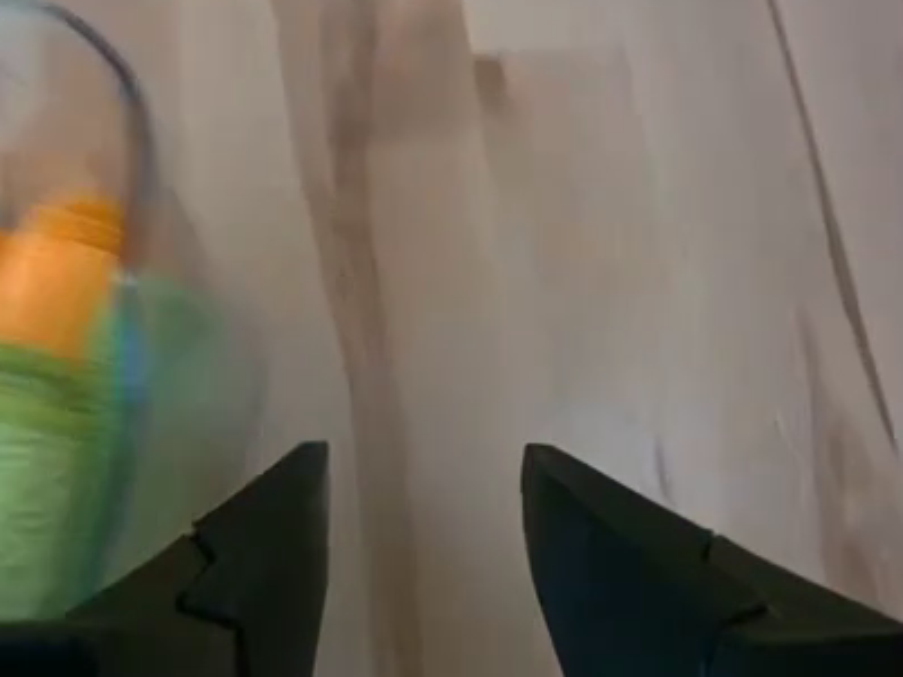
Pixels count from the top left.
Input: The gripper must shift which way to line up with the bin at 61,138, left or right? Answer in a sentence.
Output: It's left for the bin at 61,138.
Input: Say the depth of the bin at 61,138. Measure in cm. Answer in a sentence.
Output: I'd estimate 22.2 cm.
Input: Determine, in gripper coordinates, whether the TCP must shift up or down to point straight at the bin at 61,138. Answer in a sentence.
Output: It's up.
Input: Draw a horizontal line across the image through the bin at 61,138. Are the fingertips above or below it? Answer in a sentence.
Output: The fingertips appear below the bin at 61,138 in the image.
